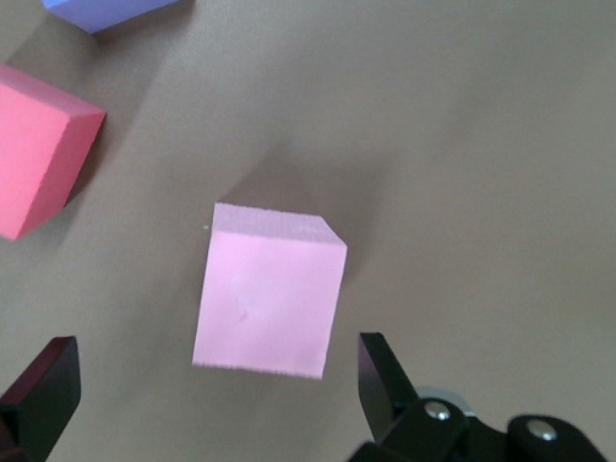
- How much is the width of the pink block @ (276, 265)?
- 2.3 in
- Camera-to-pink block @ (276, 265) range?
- 8.1 in
